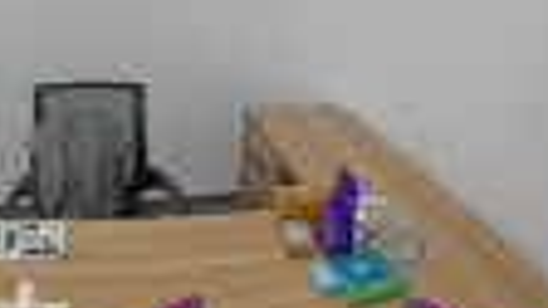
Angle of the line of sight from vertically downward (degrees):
65
